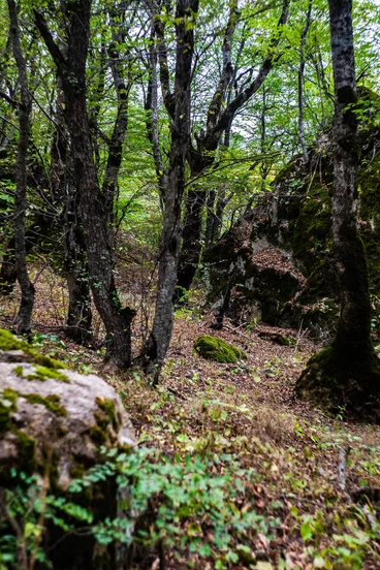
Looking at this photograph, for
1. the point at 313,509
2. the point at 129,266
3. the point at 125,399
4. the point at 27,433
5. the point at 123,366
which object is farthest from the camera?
the point at 129,266

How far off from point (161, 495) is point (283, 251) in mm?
9664

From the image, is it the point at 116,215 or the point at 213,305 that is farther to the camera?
the point at 213,305

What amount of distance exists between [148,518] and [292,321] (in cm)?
808

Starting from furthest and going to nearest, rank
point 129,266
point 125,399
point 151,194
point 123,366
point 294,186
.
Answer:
point 294,186
point 151,194
point 129,266
point 123,366
point 125,399

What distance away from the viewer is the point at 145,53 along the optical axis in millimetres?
5251

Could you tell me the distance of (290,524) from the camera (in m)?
2.51

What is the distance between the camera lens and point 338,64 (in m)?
5.12

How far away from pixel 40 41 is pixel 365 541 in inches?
346

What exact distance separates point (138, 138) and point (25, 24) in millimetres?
4703

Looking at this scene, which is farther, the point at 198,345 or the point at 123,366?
the point at 198,345

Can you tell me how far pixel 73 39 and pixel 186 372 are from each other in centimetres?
525

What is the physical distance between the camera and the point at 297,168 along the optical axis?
11827 mm

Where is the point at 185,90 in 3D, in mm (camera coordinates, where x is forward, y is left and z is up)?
(4642, 66, 2809)

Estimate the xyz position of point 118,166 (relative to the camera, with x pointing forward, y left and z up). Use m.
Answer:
(7.11, 1.58, 2.61)

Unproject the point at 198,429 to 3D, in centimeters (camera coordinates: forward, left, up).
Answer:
(357, -10, -161)

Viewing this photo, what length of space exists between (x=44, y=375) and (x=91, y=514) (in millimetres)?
943

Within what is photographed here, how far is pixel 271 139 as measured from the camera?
51.2 feet

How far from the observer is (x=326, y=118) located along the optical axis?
1504 centimetres

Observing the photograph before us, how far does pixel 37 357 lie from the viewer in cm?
248

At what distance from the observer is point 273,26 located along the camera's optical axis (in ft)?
32.6

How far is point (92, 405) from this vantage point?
6.58ft

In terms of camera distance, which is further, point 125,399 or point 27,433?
point 125,399
